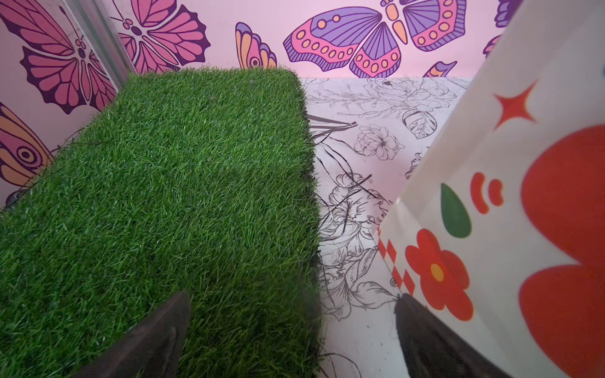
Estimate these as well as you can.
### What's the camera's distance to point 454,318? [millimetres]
115 millimetres

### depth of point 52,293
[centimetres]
15.0 centimetres

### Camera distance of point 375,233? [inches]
7.2 inches

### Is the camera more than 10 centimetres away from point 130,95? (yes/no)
yes

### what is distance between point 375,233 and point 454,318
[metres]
0.076 metres

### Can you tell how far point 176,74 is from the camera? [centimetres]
35.9 centimetres

